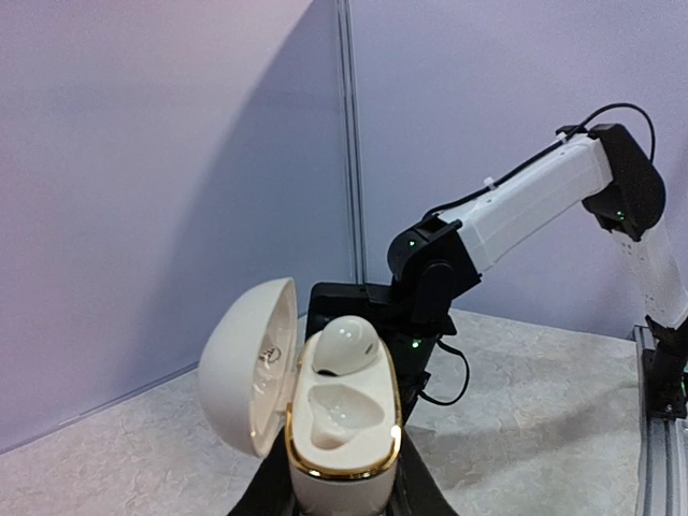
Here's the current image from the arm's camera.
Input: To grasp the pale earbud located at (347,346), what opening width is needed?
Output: 1.5 cm
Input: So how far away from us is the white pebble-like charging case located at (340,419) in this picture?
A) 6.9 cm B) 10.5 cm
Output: A
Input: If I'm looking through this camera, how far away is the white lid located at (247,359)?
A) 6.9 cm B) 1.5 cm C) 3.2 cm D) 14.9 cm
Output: A
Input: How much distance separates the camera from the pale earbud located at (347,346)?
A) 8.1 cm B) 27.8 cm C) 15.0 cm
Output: A
